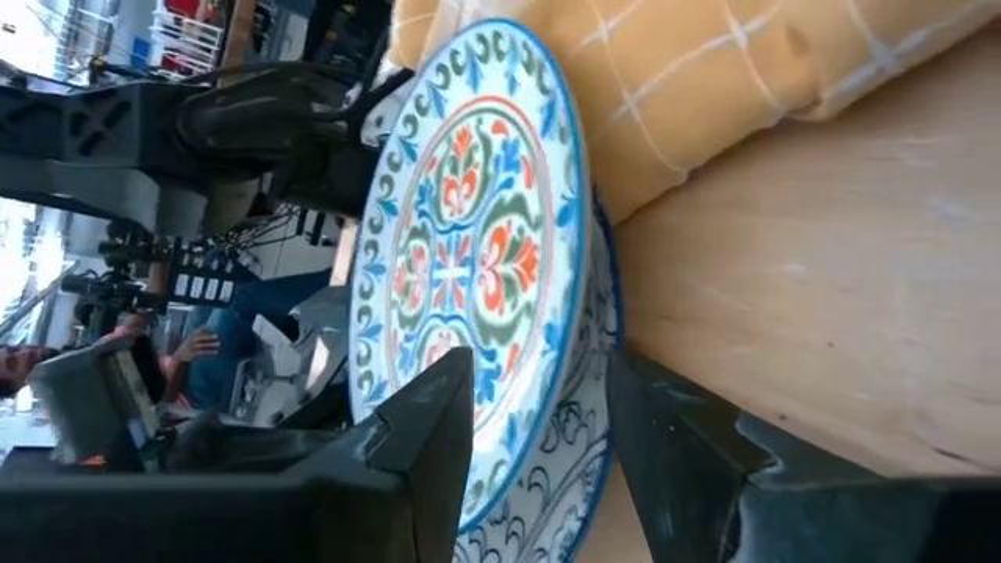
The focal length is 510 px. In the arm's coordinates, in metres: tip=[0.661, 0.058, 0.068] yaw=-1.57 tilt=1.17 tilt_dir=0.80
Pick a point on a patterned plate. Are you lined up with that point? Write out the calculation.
Patterned plate: pixel (474, 241)
Spot straight below the gripper: (725, 387)
Error right in the image ≈ -0.084 m
Error up in the image ≈ 0.068 m
Image right, in the arm's axes = (cos(yaw), sin(yaw)) = (cos(-1.57), sin(-1.57)) = (0.001, -1.000)
Image up, in the arm's axes = (-sin(yaw), cos(yaw)) = (1.000, 0.001)
Move = error right · image right + error up · image up = -0.084 · (0.001, -1.000) + 0.068 · (1.000, 0.001) = (0.068, 0.084) m
New position = tip + move = (0.661, 0.058) + (0.068, 0.084) = (0.729, 0.142) m
Distance to move = √(0.068² + 0.084²) = 0.108 m
Lined up (within 0.02 m)? 0.108 ≥ 0.02, so no
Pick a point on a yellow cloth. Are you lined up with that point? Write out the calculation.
Yellow cloth: pixel (690, 71)
Spot straight below the gripper: (725, 387)
Error right in the image ≈ 0.018 m (measured parallel to the ground, though from here the point appears left of the landing spot)
Error up in the image ≈ 0.084 m
Image right, in the arm's axes = (cos(yaw), sin(yaw)) = (cos(-1.57), sin(-1.57)) = (0.001, -1.000)
Image up, in the arm's axes = (-sin(yaw), cos(yaw)) = (1.000, 0.001)
Move = error right · image right + error up · image up = 0.018 · (0.001, -1.000) + 0.084 · (1.000, 0.001) = (0.084, -0.018) m
New position = tip + move = (0.661, 0.058) + (0.084, -0.018) = (0.745, 0.040) m
Distance to move = √(0.084² + (-0.018)²) = 0.086 m
Lined up (within 0.02 m)? 0.086 ≥ 0.02, so no
